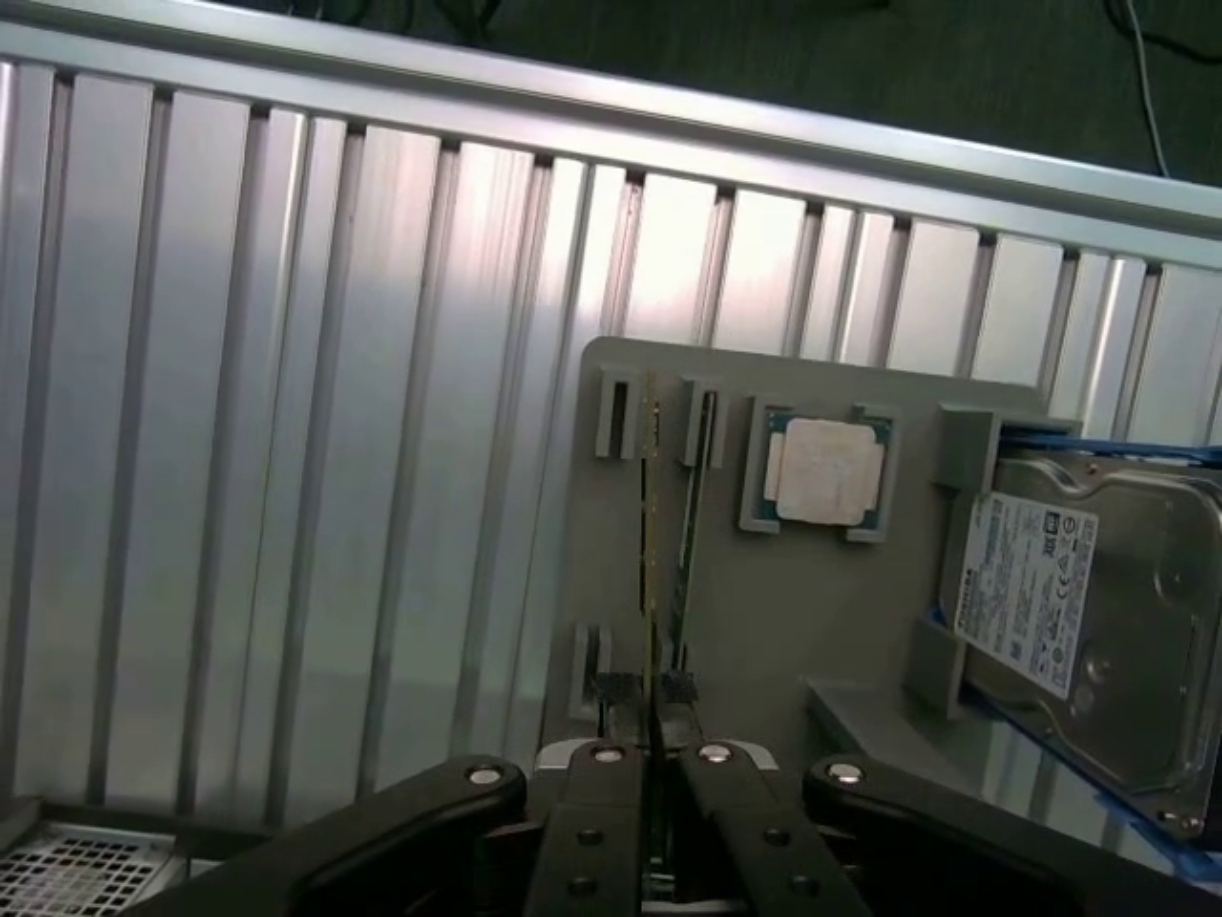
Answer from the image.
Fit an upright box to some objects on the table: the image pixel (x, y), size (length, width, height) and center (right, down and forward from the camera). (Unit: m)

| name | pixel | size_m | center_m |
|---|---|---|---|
| gray plastic holder | [969, 436] | [0.036, 0.034, 0.048] | [0.161, -0.003, 0.315] |
| gray plastic holder | [936, 658] | [0.035, 0.009, 0.043] | [0.137, 0.088, 0.322] |
| gray plastic holder | [592, 644] | [0.037, 0.015, 0.027] | [-0.010, 0.089, 0.323] |

